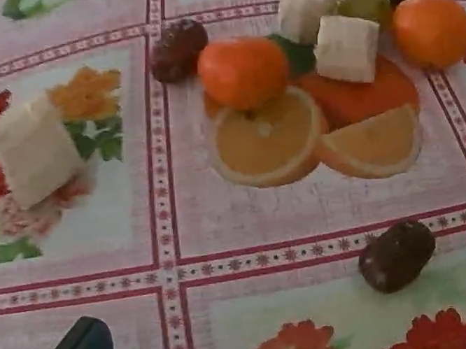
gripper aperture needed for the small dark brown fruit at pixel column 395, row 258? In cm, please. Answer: About 1.8 cm across.
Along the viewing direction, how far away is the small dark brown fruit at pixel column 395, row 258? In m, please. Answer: That's 0.129 m.
